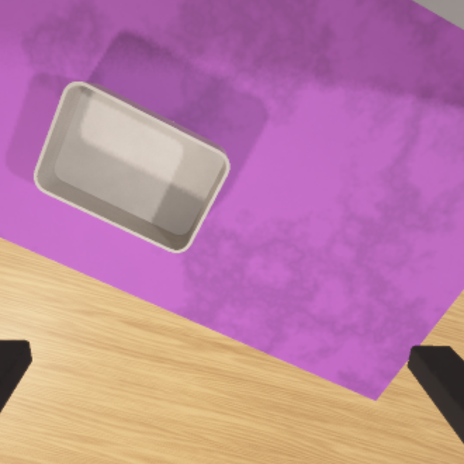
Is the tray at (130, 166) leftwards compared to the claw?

Yep

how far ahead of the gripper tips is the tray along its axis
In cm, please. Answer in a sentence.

The fingertips would draw level with the tray after a forward move of 24.8 centimetres.

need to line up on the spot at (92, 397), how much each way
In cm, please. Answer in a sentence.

Lining the jaws up with the spot at (92, 397) requires a translation of 12.1 centimetres to the left and 24.6 centimetres down.

